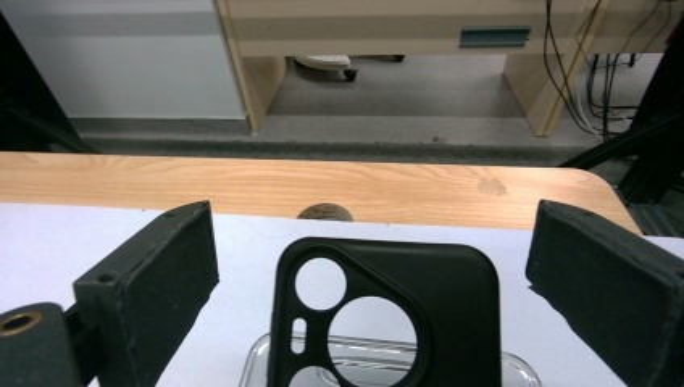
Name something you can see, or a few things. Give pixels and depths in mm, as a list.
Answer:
- black phone case (387, 315): 212 mm

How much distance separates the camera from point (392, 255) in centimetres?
11.9

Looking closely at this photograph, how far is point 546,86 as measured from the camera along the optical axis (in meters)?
1.32

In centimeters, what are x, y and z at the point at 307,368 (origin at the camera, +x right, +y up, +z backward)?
(-1.1, -5.9, -11.7)

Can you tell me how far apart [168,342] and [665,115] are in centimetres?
125.4

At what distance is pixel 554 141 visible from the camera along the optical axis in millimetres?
1369

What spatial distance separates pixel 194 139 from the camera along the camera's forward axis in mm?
1509

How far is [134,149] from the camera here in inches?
58.57

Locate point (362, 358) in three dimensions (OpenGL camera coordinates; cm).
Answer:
(0.7, -5.6, -11.8)

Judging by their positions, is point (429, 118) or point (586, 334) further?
point (429, 118)

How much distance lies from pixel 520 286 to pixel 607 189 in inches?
6.24

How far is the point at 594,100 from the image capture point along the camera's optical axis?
1389 mm

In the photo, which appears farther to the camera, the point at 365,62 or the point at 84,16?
the point at 365,62

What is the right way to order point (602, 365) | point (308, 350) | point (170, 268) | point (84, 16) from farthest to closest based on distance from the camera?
point (84, 16) > point (602, 365) > point (308, 350) > point (170, 268)

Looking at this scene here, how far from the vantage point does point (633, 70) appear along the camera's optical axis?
5.226 ft

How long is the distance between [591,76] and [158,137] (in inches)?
70.39

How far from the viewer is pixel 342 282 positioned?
0.23 metres

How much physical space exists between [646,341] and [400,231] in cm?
19.7
